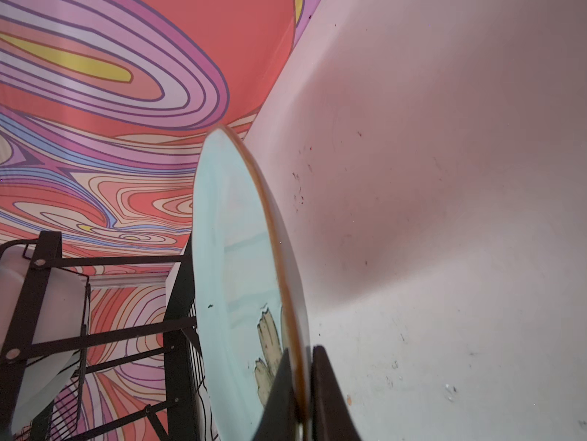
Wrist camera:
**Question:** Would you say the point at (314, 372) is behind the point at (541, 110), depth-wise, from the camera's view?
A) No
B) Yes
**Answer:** A

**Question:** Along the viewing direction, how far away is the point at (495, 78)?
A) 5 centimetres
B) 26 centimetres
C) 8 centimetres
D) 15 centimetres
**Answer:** D

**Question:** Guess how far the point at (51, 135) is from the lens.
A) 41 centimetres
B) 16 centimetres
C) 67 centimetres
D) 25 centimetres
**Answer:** A

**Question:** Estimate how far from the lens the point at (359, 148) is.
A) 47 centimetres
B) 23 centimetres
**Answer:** B

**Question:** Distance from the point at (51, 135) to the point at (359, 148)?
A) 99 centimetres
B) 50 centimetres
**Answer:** B

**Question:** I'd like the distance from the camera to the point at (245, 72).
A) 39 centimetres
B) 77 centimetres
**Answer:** A

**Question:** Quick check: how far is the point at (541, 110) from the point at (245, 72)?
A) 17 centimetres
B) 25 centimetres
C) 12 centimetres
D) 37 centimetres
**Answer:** D

